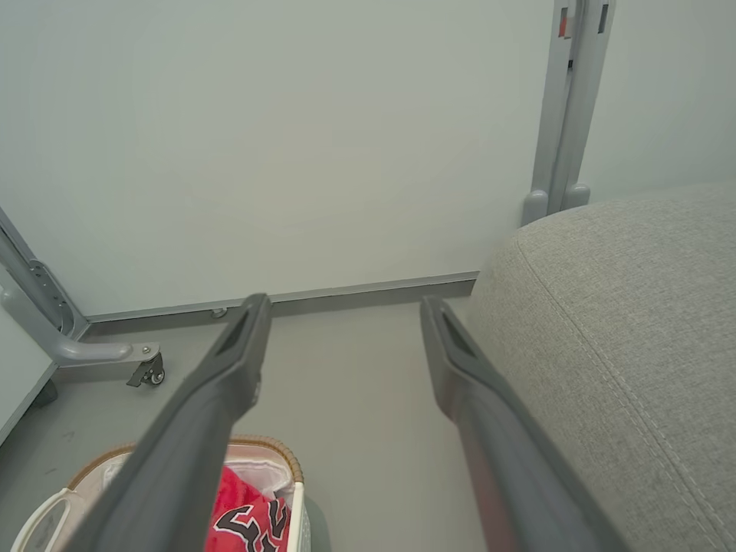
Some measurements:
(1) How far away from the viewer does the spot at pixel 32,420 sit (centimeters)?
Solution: The depth is 66cm.
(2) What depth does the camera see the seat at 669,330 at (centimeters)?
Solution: It's roughly 26cm from the lens.
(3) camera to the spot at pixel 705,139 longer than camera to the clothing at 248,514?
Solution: Yes.
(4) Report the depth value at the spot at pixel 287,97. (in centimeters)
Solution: The spot at pixel 287,97 sits about 55cm away.
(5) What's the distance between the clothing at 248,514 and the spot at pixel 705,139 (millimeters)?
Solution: Estimated: 843mm.
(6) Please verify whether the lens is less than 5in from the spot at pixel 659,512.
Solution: No.
